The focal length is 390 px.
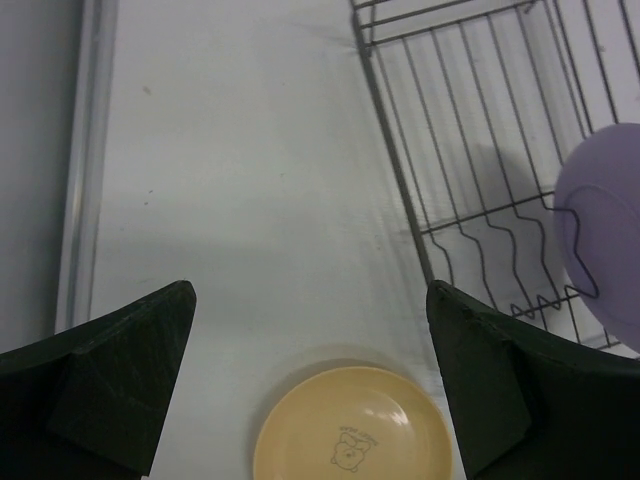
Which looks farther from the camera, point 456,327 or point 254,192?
point 254,192

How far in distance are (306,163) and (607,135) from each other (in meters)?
0.253

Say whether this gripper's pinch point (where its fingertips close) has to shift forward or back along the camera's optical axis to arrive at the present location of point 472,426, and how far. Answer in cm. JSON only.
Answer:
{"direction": "back", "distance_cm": 4.5}

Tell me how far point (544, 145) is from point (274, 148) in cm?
28.5

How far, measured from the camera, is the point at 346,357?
15.83 inches

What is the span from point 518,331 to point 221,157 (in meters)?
0.353

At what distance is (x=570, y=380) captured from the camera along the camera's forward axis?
0.063 meters

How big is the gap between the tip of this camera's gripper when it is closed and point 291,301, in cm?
25.4

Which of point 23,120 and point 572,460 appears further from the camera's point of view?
point 23,120

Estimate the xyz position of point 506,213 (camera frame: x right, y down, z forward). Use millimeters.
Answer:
(193, -34, 409)

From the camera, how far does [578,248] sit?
13.43 inches

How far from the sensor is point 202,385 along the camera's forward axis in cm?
39.6

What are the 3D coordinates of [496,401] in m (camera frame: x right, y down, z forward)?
(0.040, 0.036, 0.090)

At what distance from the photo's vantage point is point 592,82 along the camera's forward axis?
1.355ft

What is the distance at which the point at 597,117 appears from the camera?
41.3 cm

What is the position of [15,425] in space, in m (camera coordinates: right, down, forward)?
(-0.050, 0.030, 0.063)

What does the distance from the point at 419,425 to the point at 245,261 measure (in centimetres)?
24.6

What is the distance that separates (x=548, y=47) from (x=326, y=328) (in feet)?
1.240

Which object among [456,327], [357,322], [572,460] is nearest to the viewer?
[572,460]

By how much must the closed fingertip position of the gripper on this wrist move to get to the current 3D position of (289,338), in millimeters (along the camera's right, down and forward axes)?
(-28, 78, 250)

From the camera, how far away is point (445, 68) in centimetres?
40.4

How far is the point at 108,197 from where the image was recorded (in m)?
0.389

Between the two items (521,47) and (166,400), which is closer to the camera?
(166,400)

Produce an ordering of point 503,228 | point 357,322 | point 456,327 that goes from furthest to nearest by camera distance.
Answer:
point 357,322 → point 503,228 → point 456,327

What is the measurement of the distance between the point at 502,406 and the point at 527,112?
0.407m

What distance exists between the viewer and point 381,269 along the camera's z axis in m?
0.403

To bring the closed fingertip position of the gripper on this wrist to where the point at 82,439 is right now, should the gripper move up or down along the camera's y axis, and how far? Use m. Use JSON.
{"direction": "down", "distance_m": 0.024}
